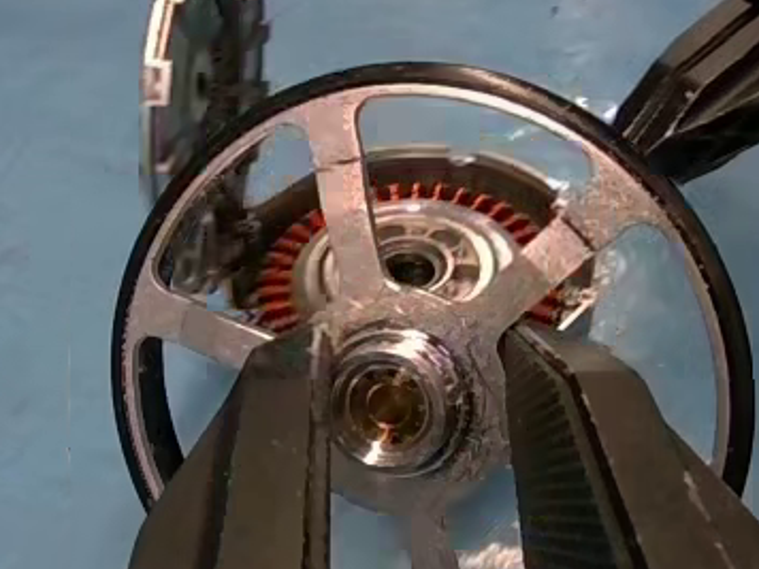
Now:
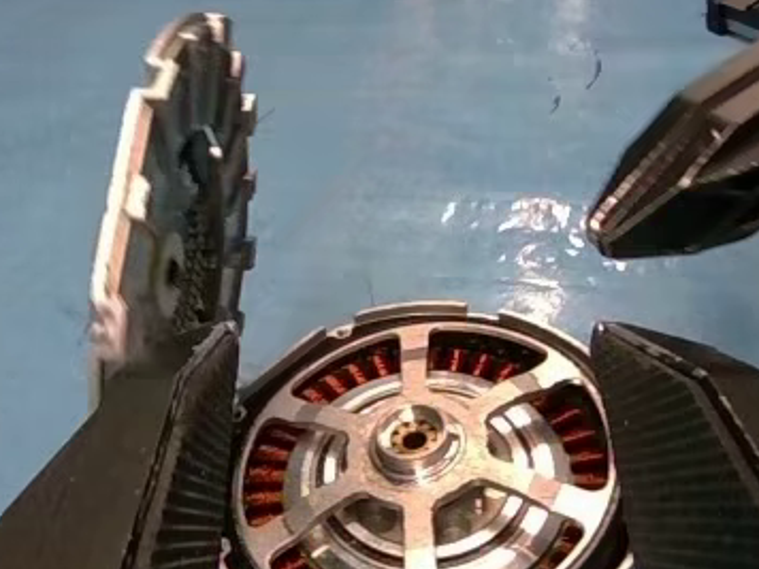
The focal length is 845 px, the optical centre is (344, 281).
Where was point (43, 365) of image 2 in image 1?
[88, 206]
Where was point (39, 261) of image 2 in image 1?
[82, 125]
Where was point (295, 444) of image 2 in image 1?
[300, 250]
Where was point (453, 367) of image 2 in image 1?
[447, 198]
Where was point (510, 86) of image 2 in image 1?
out of view
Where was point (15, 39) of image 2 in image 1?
out of view
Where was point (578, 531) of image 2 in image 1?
hidden
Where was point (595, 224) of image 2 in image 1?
moved
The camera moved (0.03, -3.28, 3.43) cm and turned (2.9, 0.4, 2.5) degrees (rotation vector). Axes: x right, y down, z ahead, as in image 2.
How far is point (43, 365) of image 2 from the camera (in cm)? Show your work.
Same point in image 1: (88, 206)
Lens distortion: small
Without the rotation = (88, 206) rotated by (-2.9, -0.4, -2.5) degrees = (80, 260)
Disparity in y = 260 - 365 = -105 px
Pixels from centre = 260 - 281 = -21 px
Depth = (focal length · move down - pixels from centre · move ahead) / disparity = (845 · (-3.28) - (-21) · 3.43) / (-105) = (-2771.6 - (-72.03)) / (-105) = -2699.57 / (-105) = 25.7 cm
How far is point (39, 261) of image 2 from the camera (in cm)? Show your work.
Same point in image 1: (82, 125)
Lens distortion: small
Without the rotation = (82, 125) rotated by (-2.9, -0.4, -2.5) degrees = (72, 180)
Disparity in y = 180 - 261 = -81 px
Pixels from centre = 180 - 281 = -101 px
Depth = (focal length · move down - pixels from centre · move ahead) / disparity = (845 · (-3.28) - (-101) · 3.43) / (-81) = (-2771.6 - (-346.43)) / (-81) = -2425.17 / (-81) = 29.9 cm
